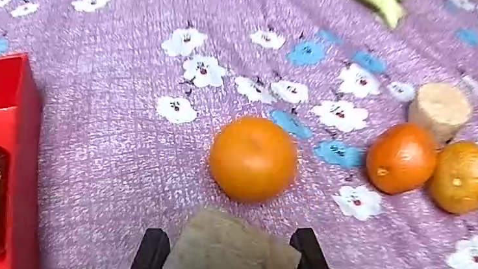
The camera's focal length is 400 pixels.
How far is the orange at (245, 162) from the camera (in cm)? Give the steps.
Actual size ≈ 3.5 cm
Edge pixels: (214, 178), (291, 140)
Apparent size = √((291 − 214)² + (178 − 140)²) = 86 px
Depth = focal length × actual size ÷ apparent size = 400 × 3.5 ÷ 86 = 16.3 cm
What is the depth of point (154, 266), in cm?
9.8
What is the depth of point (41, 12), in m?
0.260
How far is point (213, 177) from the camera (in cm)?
16.6
